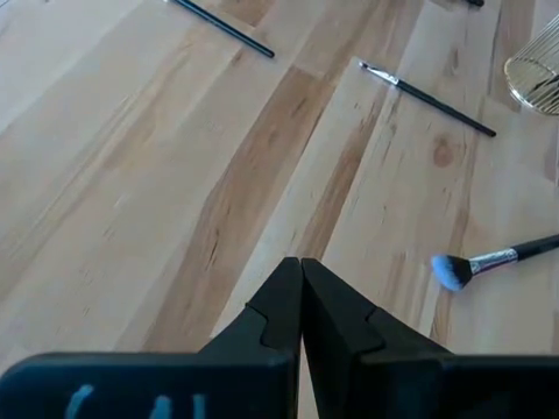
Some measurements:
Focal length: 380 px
### From where the camera stands, is the spot at [197, 304] or the spot at [301, 153] closer?
The spot at [197, 304].

### Depth of the spot at [149, 341] from the viewer?
Around 20.9 centimeters.

### distance from camera to the spot at [394, 190]?
Around 29.9 centimeters.

### how far is the spot at [197, 304] from the spot at [301, 153] in real life
Around 13.7 centimeters.

